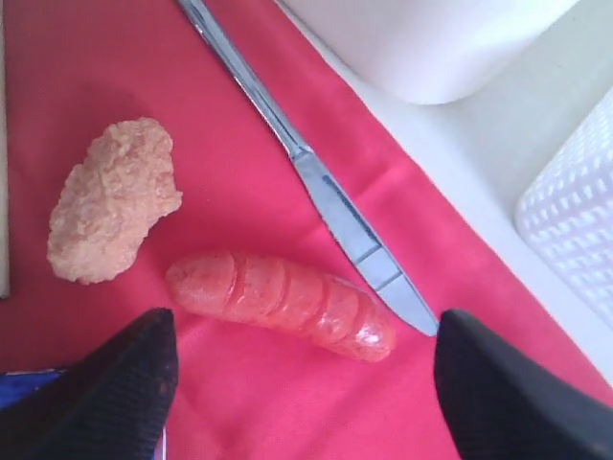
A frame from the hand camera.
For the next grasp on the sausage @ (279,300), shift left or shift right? left
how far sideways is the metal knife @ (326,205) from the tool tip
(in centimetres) right: 0.9 cm
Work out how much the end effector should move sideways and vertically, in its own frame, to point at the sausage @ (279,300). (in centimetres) left: 1.1 cm / down: 2.0 cm
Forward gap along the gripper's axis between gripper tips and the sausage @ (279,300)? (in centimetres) about 5.5 cm
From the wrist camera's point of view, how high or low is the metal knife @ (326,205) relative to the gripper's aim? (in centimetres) up: 0.1 cm
